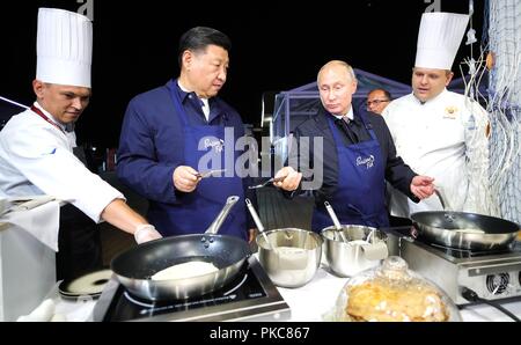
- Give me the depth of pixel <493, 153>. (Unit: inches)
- approx. 58.9 in
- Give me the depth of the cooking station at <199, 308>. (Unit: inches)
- approx. 31.9 in
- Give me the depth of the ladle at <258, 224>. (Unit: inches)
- approx. 42.4 in
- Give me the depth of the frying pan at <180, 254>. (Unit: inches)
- approx. 39.8 in
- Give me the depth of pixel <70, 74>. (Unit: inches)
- approx. 53.0 in
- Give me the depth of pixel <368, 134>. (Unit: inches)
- approx. 60.3 in
